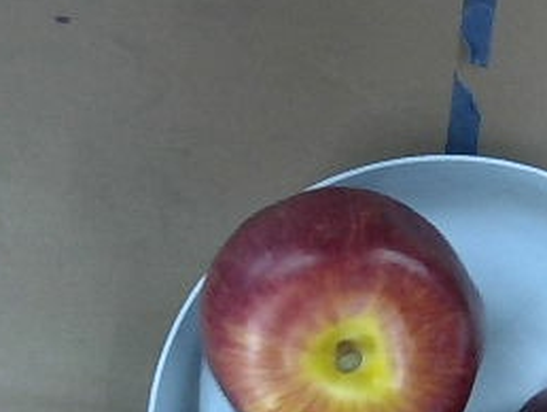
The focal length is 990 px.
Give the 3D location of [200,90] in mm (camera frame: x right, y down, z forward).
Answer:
(-23, -36, 313)

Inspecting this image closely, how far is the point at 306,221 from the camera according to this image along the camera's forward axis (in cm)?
25.8

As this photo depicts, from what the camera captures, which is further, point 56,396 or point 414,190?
point 56,396

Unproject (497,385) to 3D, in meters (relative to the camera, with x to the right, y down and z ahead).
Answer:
(0.071, 0.057, 0.309)

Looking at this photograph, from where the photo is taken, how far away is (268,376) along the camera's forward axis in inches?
9.76

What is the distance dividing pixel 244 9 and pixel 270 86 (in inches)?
0.95

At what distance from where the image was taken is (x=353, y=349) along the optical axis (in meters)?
0.25

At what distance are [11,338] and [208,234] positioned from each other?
0.07 meters

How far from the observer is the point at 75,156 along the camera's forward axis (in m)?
0.32

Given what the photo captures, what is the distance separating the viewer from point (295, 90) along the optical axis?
1.020 feet

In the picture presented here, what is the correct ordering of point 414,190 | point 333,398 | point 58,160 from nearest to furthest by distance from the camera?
point 333,398 < point 414,190 < point 58,160

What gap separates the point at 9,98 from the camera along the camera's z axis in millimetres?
317

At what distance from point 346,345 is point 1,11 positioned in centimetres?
15.4

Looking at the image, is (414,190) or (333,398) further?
(414,190)

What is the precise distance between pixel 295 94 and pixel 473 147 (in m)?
0.06

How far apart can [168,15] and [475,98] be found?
0.10m

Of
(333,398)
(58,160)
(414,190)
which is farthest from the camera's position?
(58,160)

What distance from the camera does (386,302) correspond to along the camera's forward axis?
0.806 ft

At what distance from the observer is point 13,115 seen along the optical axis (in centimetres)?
31.7

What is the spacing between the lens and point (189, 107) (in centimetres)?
31.4

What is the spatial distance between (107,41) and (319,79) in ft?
0.22

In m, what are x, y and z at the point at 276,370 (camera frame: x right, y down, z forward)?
(0.001, 0.042, 0.247)

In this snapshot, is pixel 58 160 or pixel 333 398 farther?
pixel 58 160
